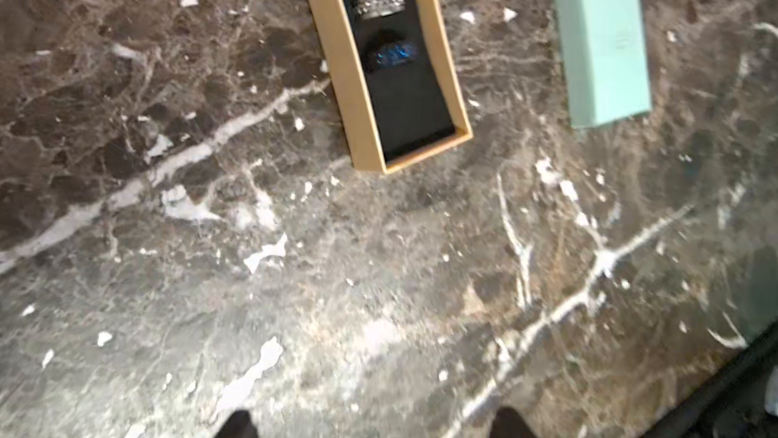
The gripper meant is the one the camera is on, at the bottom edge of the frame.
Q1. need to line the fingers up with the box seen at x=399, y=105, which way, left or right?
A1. Right.

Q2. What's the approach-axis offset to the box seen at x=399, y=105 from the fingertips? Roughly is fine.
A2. 0.13 m.

